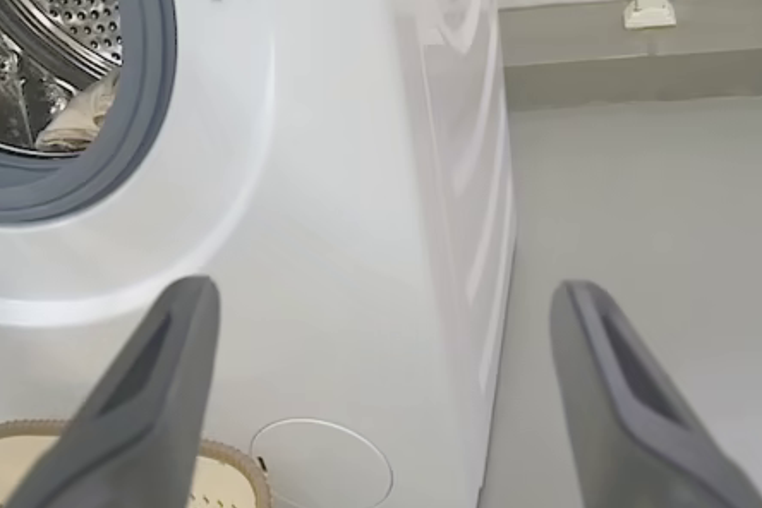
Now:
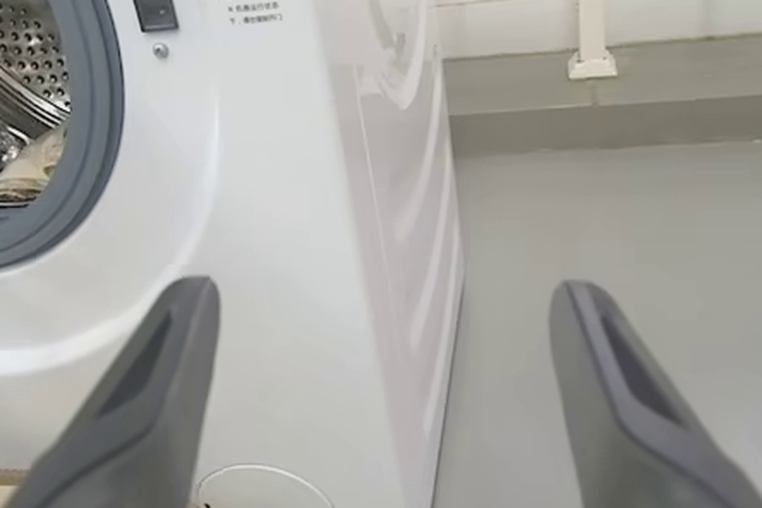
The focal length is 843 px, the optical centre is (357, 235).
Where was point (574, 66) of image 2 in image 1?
[630, 14]
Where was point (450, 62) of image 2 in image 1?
[504, 12]
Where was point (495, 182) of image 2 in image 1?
[548, 136]
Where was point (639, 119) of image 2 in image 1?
[699, 70]
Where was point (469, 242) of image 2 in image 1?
[521, 197]
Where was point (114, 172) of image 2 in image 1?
[166, 119]
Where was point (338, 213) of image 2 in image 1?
[399, 161]
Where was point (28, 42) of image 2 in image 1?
out of view
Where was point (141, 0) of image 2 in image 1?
out of view
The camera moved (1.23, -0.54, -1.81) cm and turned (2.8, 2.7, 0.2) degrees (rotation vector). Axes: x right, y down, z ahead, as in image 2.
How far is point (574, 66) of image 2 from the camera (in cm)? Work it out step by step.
Match in image 1: (630, 14)
Lens distortion: small
With the camera's turn undone = (630, 14) rotated by (-2.8, -2.7, -0.2) degrees = (583, 59)
Shift in x = 583 - 574 = 9 px, too small to triangulate
Depth ≈ 136.6 cm
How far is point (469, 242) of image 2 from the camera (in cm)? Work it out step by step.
Match in image 1: (521, 197)
Lens distortion: small
With the camera's turn undone = (521, 197) rotated by (-2.8, -2.7, -0.2) degrees = (480, 238)
Shift in x = 480 - 469 = 11 px
Pixels from centre = 480 - 357 = 123 px
Depth = (focal length * move right - pixels from centre * move ahead) / shift = (843 * 1.23 - 123 * (-1.81)) / 11 = (1036.89 - (-222.63)) / 11 = 1259.52 / 11 = 114.5 cm
